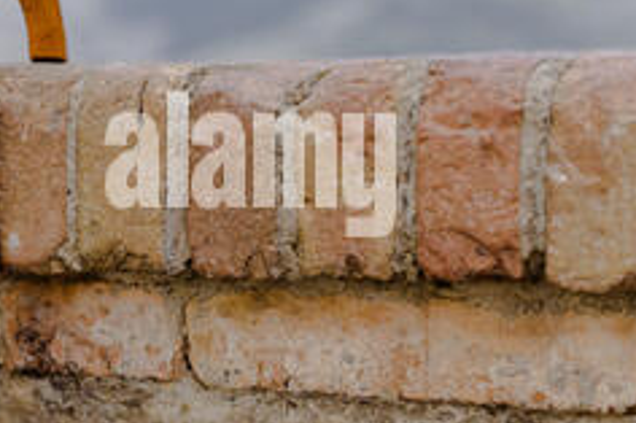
Depth estimate for the brick near (308, 343), please. I need it in cm.
Approx. 96.8 centimetres

I want to know how far the point at (14, 370) is from the camera. I need it in cm.
Approx. 104.4 centimetres

depth of the point at (475, 138)
I need it in cm.
Approx. 90.5 centimetres

How much is the distance from the brick near (308, 343) to the point at (472, 354) in cm?
Approx. 9.5 centimetres

The point at (472, 354) — depth in cm?
Approx. 93.4 centimetres

How far away does the point at (370, 133) sit from the point where this was shot in cm?
Approx. 92.7 centimetres

How far apart, point to point, are the point at (475, 138) and the point at (370, 133) in cm?
Approx. 5.9 centimetres

